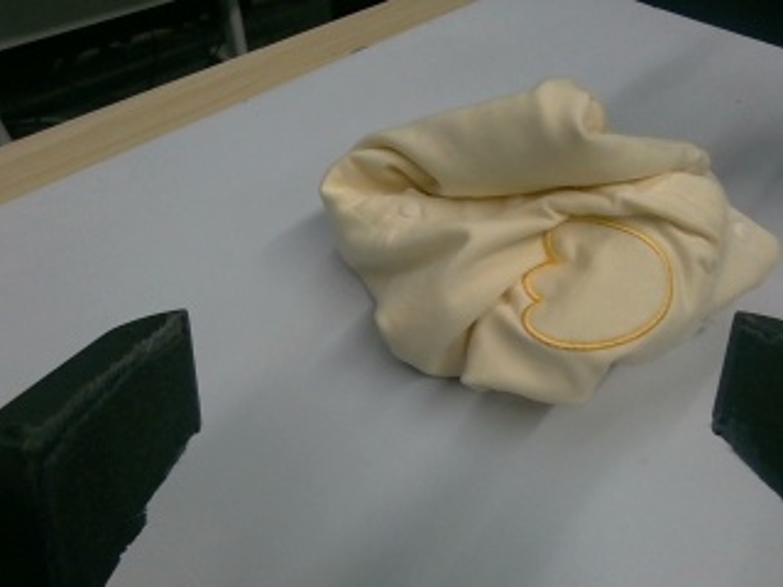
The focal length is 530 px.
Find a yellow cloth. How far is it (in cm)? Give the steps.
Position in the image: (546, 245)
Endpoints: (380, 327), (680, 142)
Size in the image = √((680 − 380)² + (327 − 142)²) = 352 px
True size ≈ 15.2 cm
Distance = focal length × true size ÷ size in the image = 530 × 15.2 ÷ 352 = 22.9 cm
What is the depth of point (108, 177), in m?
0.314
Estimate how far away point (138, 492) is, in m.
0.070
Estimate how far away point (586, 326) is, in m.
0.192
